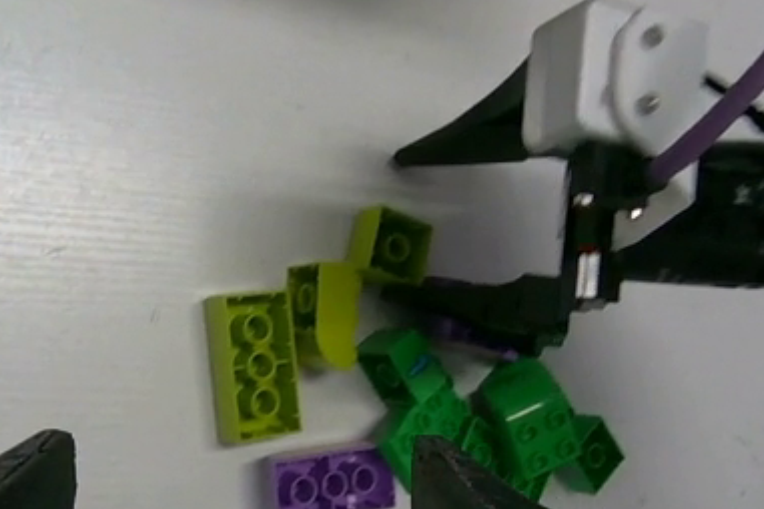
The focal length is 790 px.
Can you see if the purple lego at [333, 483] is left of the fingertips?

no

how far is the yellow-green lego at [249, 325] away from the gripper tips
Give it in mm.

202 mm

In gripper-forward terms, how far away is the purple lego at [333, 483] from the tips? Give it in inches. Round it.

4 in

